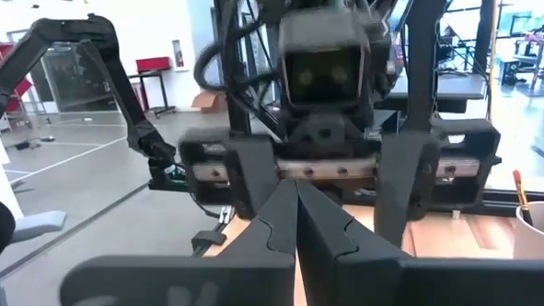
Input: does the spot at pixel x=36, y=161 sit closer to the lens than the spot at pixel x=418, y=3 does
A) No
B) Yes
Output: A)
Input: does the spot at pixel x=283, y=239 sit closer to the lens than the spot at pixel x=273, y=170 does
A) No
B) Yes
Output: B)
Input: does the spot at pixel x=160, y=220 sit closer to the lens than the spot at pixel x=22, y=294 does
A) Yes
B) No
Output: B)
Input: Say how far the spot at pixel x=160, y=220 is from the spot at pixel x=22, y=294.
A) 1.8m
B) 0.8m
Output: B)
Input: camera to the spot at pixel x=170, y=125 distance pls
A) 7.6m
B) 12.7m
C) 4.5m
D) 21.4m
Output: C)
